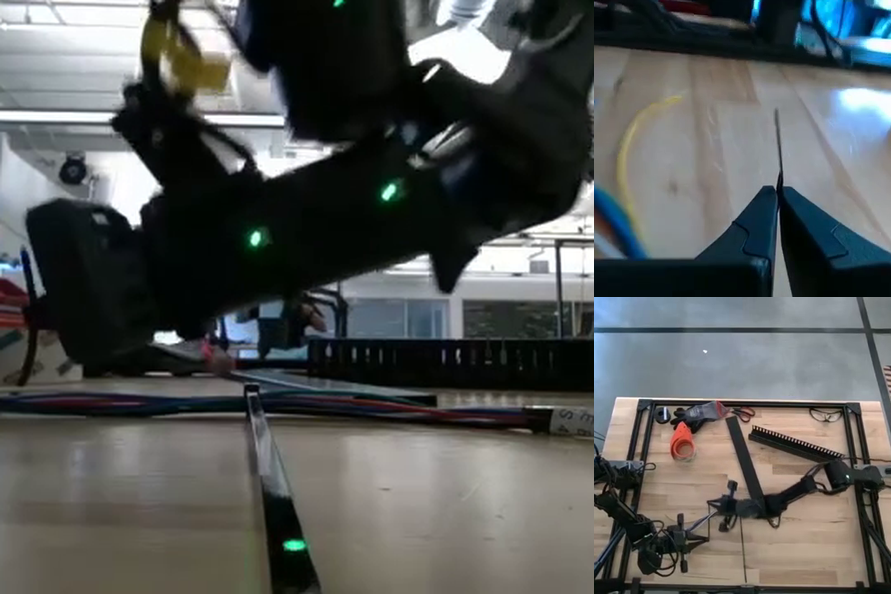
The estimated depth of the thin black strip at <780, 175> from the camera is 19.1 cm.
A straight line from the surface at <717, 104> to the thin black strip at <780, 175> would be 9.9 cm long.
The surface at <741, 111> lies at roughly 25.3 cm from the camera.
